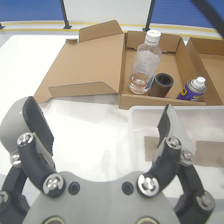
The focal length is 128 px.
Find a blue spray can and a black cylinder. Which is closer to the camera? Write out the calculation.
Blue spray can: pixel (192, 90), depth: about 28.8 cm
Black cylinder: pixel (161, 84), depth: about 32.9 cm
Compare the depths: 28.8 < 32.9
Answer: blue spray can
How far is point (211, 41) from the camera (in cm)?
46.8
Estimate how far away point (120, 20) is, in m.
2.259
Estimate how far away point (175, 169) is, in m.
0.069
